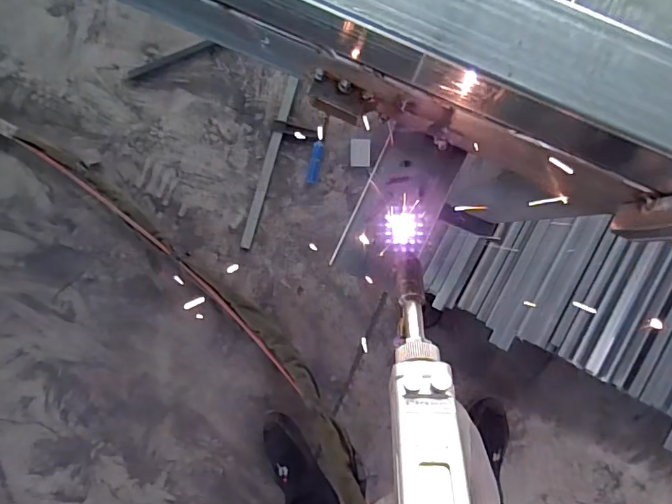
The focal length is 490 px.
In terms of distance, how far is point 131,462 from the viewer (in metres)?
1.080

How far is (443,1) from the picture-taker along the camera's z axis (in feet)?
0.781

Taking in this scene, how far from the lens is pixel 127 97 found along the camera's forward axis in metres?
1.094

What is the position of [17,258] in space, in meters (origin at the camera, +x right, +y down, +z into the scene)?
(-0.718, 0.015, 1.096)

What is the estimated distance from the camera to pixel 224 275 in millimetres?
1076

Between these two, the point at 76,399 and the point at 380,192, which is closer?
the point at 380,192

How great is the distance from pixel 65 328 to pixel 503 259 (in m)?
0.960

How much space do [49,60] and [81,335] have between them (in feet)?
2.062

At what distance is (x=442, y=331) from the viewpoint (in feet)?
3.525

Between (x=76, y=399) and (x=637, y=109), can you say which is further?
(x=76, y=399)

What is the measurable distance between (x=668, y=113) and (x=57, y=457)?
50.48 inches

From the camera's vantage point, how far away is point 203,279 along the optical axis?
3.501 ft

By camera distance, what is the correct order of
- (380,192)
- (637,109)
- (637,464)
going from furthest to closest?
(637,464), (380,192), (637,109)

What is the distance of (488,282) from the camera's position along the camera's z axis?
0.974 metres

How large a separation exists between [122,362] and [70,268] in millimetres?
240

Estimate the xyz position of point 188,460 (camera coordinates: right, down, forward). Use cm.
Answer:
(-33.0, 46.7, 108.7)

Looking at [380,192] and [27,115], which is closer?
[380,192]

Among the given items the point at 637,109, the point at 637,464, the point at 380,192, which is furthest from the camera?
the point at 637,464

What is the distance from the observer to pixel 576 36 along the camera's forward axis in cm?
23.6

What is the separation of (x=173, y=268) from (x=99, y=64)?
0.493m

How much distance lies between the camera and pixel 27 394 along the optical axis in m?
1.085

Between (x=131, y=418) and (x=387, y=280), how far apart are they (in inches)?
25.75

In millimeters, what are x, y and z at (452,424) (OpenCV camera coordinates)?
(61, 91, 256)
